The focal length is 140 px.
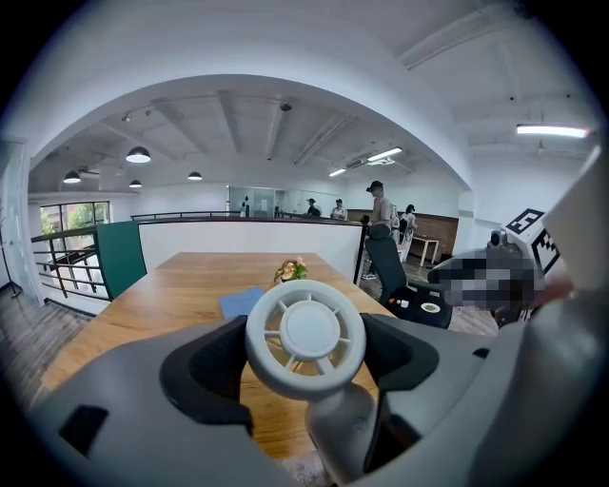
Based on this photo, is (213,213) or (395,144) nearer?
(395,144)

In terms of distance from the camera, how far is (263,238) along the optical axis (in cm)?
100.9

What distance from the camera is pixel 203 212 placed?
5.109 m

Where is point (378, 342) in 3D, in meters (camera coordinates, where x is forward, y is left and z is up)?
(0.070, -0.045, -0.059)

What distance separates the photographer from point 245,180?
5340mm

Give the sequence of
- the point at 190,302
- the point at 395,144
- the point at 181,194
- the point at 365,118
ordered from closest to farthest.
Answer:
the point at 190,302
the point at 365,118
the point at 395,144
the point at 181,194

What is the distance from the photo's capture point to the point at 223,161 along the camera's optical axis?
15.942 ft

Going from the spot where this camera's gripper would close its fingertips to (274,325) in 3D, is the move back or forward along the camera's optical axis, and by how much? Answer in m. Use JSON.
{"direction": "back", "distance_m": 0.028}

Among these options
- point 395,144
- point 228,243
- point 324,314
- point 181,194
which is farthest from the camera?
point 181,194

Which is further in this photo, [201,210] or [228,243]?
[201,210]

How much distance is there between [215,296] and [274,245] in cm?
62.7

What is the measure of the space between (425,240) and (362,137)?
11.227 feet

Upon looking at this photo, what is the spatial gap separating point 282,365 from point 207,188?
6.638 metres

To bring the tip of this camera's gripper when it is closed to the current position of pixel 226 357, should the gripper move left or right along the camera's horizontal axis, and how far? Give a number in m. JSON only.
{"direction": "left", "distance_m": 0.050}

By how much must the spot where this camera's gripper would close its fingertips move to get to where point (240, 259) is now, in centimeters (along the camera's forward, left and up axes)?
(74.4, 39.9, -3.9)

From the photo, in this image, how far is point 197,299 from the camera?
0.422 m

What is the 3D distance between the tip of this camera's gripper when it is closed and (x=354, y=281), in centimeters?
146.5

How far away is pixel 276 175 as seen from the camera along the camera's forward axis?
5.633 m

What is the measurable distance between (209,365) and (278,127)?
4.784m

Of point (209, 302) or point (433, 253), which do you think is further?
point (433, 253)

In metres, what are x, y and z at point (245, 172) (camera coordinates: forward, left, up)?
(5.265, 2.309, 2.938)

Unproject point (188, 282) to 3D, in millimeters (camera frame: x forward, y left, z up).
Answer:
(514, 492, -163)

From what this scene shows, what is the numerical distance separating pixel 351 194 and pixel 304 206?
86.07 inches

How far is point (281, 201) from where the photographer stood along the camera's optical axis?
596.8 cm

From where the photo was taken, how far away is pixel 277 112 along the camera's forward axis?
2.676 m

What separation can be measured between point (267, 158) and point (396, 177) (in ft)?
16.129

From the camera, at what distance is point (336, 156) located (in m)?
5.036
